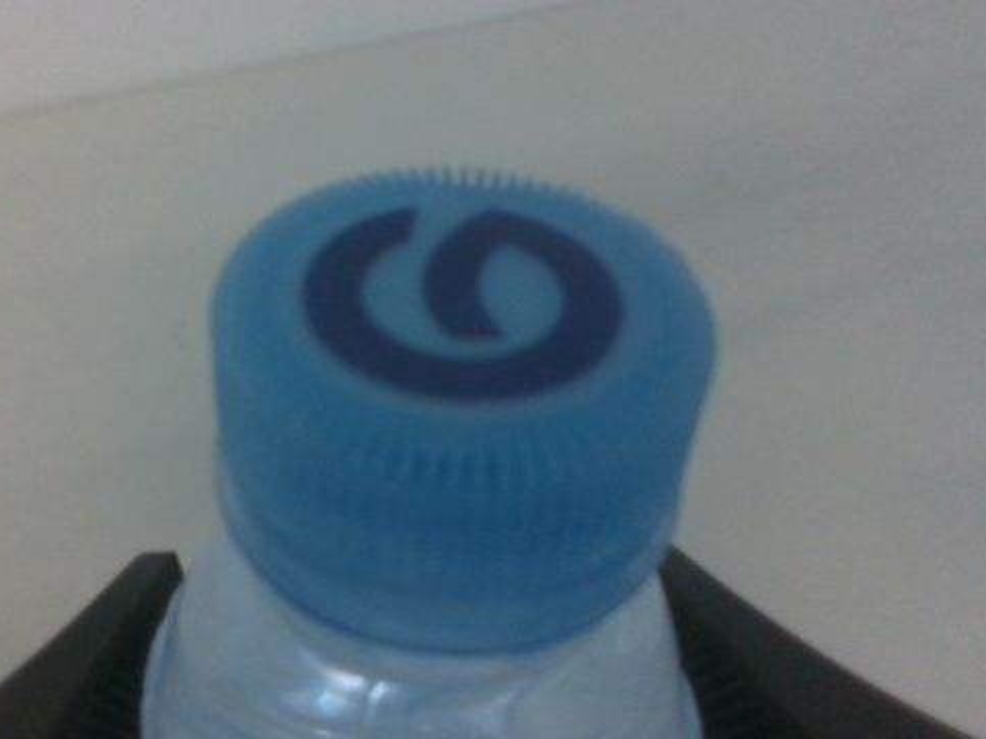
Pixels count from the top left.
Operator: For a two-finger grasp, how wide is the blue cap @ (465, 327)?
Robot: 167mm
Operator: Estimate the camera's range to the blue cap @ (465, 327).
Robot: 391mm
